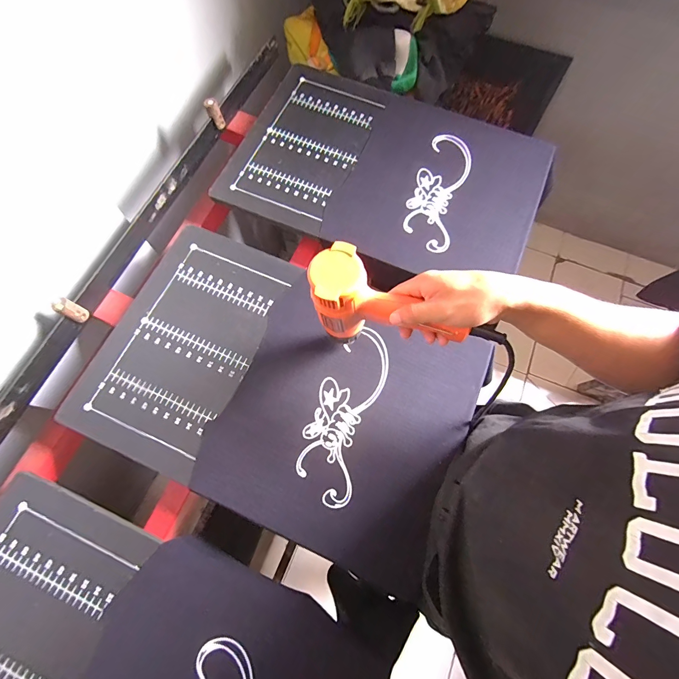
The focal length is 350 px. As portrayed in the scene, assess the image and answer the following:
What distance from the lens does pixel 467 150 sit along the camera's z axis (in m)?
0.738

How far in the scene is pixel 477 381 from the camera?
1.887ft

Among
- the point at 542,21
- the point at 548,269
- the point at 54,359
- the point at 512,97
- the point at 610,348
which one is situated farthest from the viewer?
the point at 548,269

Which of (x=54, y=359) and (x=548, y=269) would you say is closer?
(x=54, y=359)

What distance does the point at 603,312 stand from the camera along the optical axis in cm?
36.6

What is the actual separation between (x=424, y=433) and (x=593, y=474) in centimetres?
28.8

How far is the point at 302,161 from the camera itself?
2.399ft

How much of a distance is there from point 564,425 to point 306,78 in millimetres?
884

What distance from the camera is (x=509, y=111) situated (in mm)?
1390

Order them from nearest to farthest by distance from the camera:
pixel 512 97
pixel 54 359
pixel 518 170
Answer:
pixel 54 359, pixel 518 170, pixel 512 97

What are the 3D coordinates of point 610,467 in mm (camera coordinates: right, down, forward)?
(202, 95, 263)

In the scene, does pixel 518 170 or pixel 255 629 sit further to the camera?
pixel 518 170

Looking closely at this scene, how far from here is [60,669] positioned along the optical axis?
18.16 inches

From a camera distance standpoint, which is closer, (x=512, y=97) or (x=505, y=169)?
(x=505, y=169)

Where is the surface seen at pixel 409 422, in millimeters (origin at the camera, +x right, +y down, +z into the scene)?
(111, 132, 557)

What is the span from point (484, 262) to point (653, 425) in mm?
455

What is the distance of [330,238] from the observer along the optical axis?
0.669 m

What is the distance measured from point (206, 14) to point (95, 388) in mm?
813

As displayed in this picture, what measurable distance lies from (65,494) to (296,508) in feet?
1.129

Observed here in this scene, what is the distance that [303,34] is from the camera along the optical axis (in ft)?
3.019

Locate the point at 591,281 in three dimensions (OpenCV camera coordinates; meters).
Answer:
(1.275, -0.295, 1.791)

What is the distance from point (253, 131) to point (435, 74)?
0.464 meters

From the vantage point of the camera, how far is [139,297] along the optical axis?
2.036 feet
